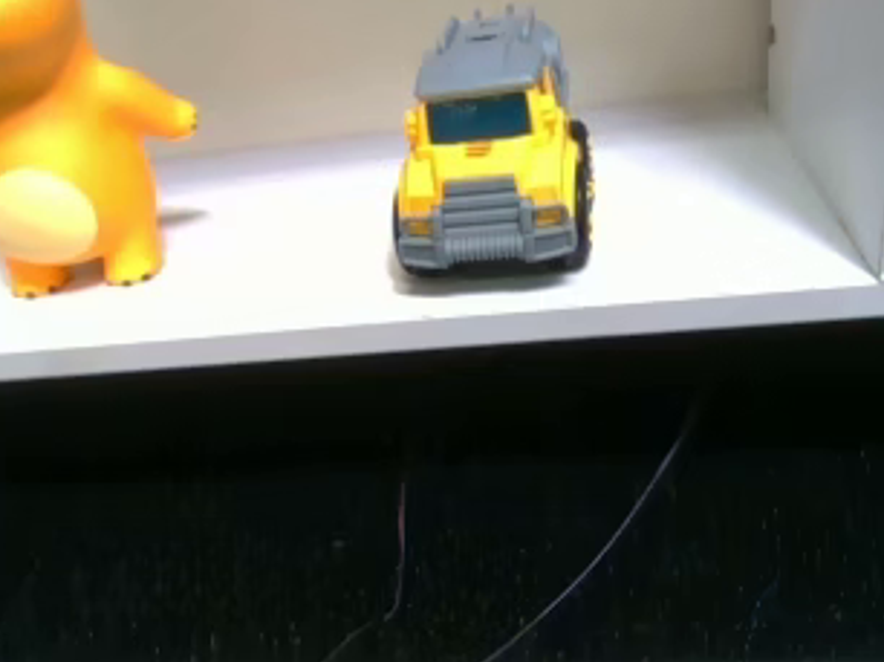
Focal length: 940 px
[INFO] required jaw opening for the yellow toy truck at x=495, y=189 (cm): 5.8
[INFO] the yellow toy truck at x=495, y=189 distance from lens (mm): 283
